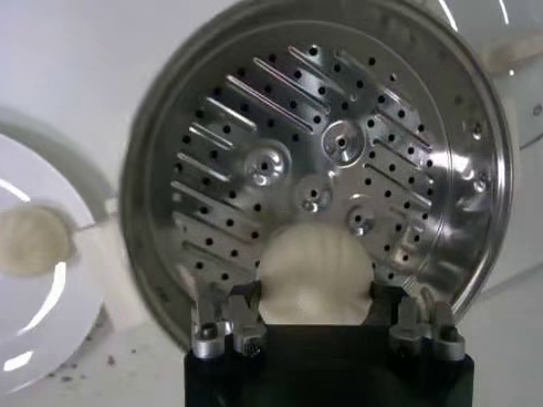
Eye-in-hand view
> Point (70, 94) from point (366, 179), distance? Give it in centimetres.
33.2 cm
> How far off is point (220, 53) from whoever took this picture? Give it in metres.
0.275 m
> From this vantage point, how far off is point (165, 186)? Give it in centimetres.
29.9 cm
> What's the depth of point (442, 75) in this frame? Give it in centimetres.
28.5 cm
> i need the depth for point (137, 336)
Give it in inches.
18.8 in
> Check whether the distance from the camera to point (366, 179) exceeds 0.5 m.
nope
